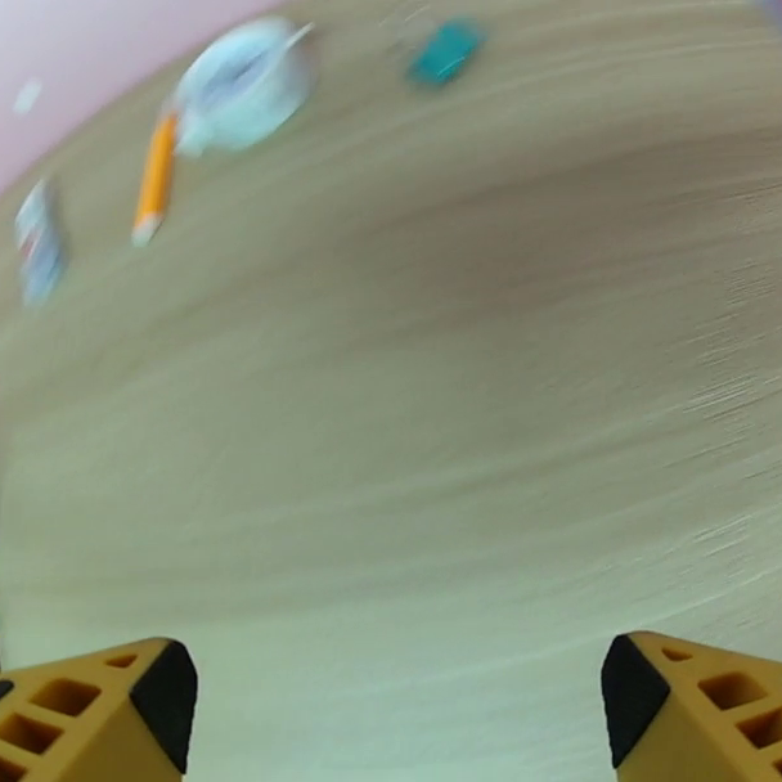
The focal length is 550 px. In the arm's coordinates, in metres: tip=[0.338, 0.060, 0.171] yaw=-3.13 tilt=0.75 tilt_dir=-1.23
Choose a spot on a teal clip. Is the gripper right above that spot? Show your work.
Teal clip: pixel (458, 39)
Going straight down, the gripper lands at: (500, 582)
Gap right in the image ≈ 0.004 m
Gap up in the image ≈ 0.318 m
Image right, in the arm's axes = (cos(yaw), sin(yaw)) = (cos(-3.13), sin(-3.13)) = (-1.000, -0.012)
Image up, in the arm's axes = (-sin(yaw), cos(yaw)) = (0.012, -1.000)
Move = gap right × image right + gap up × image up = 0.004 × (-1.000, -0.012) + 0.318 × (0.012, -1.000) = (0.000, -0.318) m
Target = tip + move = (0.338, 0.060) + (0.000, -0.318) = (0.338, -0.258) m
Length of the move = √(0.000² + (-0.318)²) = 0.318 m
Lined up (within 0.02 m)? 0.318 ≥ 0.02, so no
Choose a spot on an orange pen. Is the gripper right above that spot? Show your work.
Orange pen: pixel (151, 210)
Going straight down, the gripper lands at: (500, 582)
Gap right in the image ≈ -0.223 m
Gap up in the image ≈ 0.239 m
Image right, in the arm's axes = (cos(yaw), sin(yaw)) = (cos(-3.13), sin(-3.13)) = (-1.000, -0.012)
Image up, in the arm's axes = (-sin(yaw), cos(yaw)) = (0.012, -1.000)
Move = gap right × image right + gap up × image up = -0.223 × (-1.000, -0.012) + 0.239 × (0.012, -1.000) = (0.226, -0.236) m
Target = tip + move = (0.338, 0.060) + (0.226, -0.236) = (0.564, -0.176) m
Length of the move = √(0.226² + (-0.236)²) = 0.327 m
Lined up (within 0.02 m)? 0.327 ≥ 0.02, so no
